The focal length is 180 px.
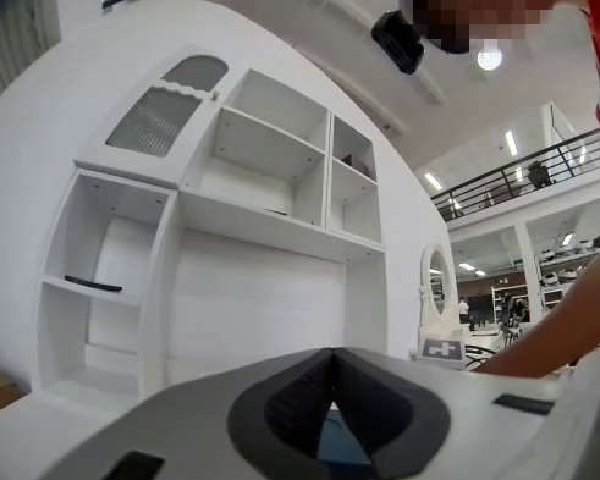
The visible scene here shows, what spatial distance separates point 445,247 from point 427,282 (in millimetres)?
803

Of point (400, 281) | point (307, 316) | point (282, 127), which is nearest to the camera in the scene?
point (307, 316)

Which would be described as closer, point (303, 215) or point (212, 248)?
point (212, 248)

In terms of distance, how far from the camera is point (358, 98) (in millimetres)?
4052

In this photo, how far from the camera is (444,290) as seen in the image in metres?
1.328

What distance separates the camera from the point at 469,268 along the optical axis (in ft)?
14.113

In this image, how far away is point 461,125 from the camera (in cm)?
335.0

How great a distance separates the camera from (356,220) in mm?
820

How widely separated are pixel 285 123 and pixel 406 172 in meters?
1.277

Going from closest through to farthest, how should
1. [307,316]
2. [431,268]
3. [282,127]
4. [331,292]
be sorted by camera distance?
[307,316], [331,292], [282,127], [431,268]

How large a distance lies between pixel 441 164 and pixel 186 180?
6289mm

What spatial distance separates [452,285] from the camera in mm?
1367

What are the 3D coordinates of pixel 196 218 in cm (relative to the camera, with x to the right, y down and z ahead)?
(-29.6, -6.6, 49.8)

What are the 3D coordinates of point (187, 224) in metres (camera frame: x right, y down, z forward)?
(-0.352, -0.055, 0.540)

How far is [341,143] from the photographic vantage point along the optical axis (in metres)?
0.889

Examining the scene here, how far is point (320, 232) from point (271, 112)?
0.649 metres

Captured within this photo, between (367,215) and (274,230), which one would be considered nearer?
(274,230)

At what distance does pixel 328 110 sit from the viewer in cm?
73.9

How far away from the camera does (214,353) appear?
48.6 centimetres

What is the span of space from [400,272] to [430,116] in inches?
217.08

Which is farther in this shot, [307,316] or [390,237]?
[390,237]

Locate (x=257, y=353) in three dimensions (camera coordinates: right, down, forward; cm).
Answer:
(-15.0, 37.6, 54.4)

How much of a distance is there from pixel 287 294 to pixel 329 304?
19.3cm
